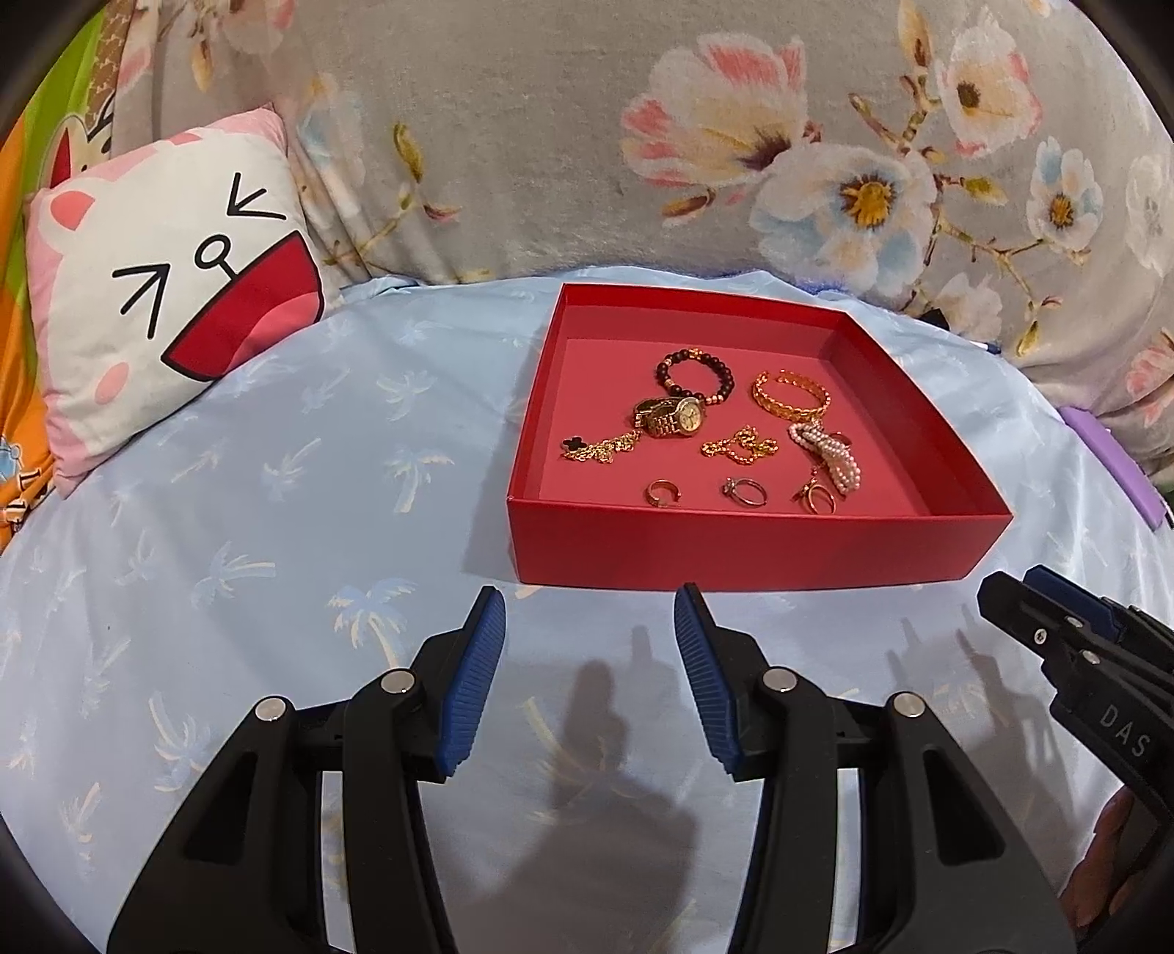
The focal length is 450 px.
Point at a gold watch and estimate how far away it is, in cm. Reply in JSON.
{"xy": [658, 415], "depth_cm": 25.6}
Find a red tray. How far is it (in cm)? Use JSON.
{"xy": [923, 518], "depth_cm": 14.7}
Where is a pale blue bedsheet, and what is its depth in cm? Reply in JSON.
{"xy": [315, 518], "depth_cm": 20.1}
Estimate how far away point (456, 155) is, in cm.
35.3
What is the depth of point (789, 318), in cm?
32.9
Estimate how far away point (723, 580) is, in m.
0.17
